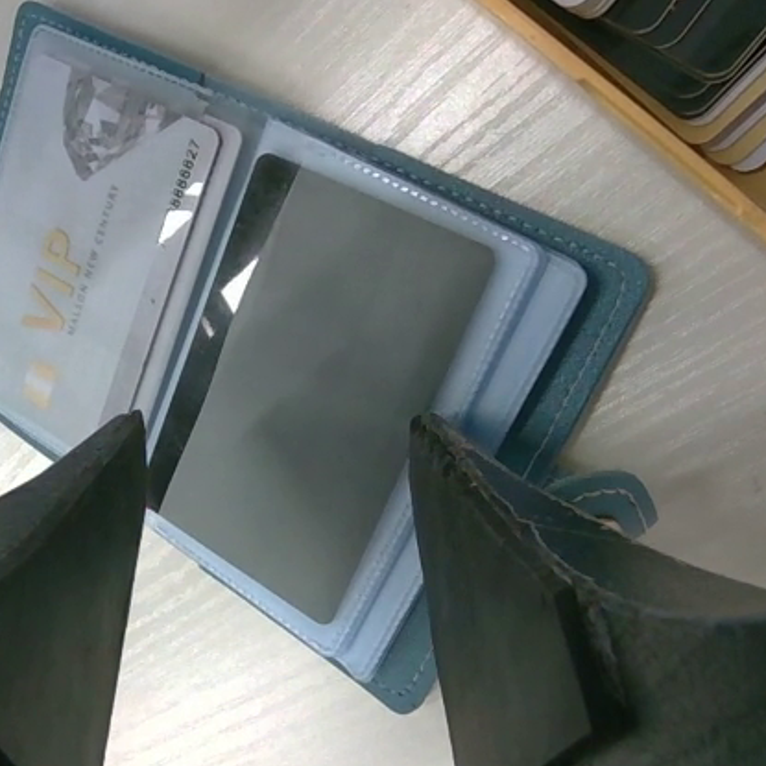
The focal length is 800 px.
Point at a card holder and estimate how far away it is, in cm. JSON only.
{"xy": [360, 298], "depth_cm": 15.5}
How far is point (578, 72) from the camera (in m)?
0.102
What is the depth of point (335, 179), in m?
0.157
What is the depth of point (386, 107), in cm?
15.9
